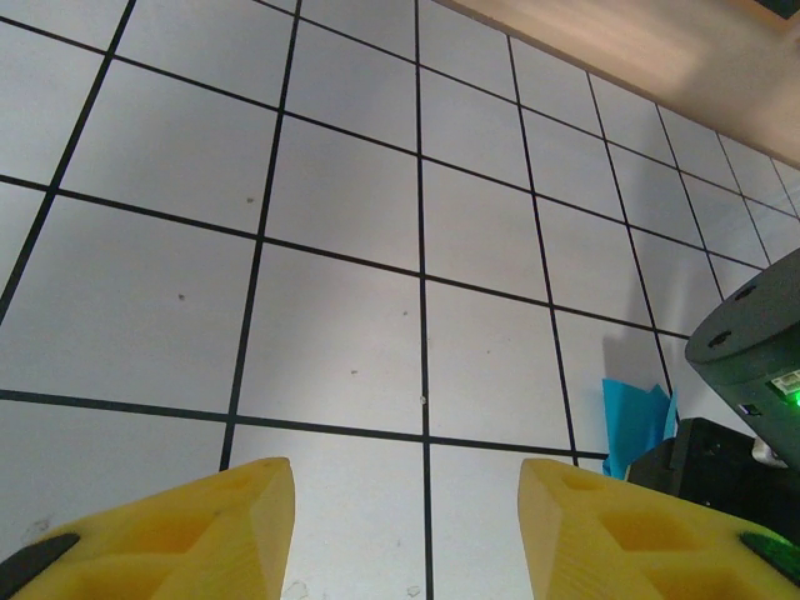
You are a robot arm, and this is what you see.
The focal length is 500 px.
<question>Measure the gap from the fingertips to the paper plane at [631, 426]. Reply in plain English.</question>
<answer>Distance from the fingertips to the paper plane at [631, 426]: 11.0 inches.</answer>
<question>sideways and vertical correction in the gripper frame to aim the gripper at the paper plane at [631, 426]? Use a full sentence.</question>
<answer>Move 6.0 inches right and 5.7 inches down.</answer>
